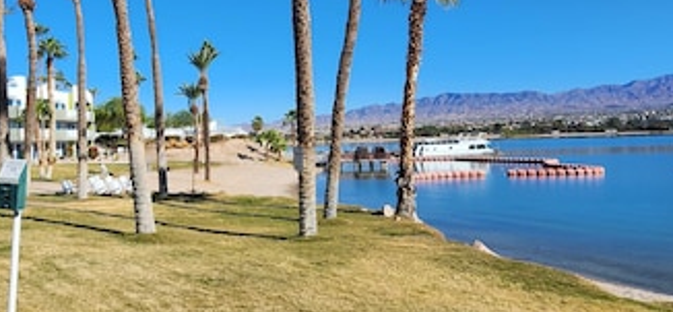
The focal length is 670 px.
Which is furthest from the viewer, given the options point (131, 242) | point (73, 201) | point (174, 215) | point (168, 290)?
point (73, 201)

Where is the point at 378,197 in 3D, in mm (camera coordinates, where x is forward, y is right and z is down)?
(56025, 3177, 3287)

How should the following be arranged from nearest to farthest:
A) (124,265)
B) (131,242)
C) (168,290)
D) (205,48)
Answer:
(168,290), (124,265), (131,242), (205,48)

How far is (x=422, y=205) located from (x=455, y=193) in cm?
1186

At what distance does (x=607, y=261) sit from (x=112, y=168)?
52.0 m

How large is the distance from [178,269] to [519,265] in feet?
25.0

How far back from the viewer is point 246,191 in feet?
158

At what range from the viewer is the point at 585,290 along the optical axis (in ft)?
44.8

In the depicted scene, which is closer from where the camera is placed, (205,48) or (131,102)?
(131,102)

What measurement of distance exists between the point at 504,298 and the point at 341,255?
4519 mm

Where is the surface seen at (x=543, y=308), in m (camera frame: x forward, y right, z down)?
(11.65, 3.22, 2.42)

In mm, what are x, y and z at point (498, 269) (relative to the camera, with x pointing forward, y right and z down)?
(15203, 3324, 2379)

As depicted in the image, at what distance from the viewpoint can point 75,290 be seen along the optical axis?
1060 cm

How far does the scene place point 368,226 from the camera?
22129 millimetres

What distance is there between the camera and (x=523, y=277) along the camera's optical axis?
14.4 m

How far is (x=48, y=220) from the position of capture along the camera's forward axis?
67.8 ft

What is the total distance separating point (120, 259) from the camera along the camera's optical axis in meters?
13.8

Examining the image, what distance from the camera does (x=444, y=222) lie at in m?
38.0

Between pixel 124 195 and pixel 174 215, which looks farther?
pixel 124 195

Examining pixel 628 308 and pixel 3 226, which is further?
pixel 3 226

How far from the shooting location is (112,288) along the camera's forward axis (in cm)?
1099

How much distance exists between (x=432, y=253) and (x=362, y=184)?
56577 millimetres

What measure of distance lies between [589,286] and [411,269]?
10.9 feet
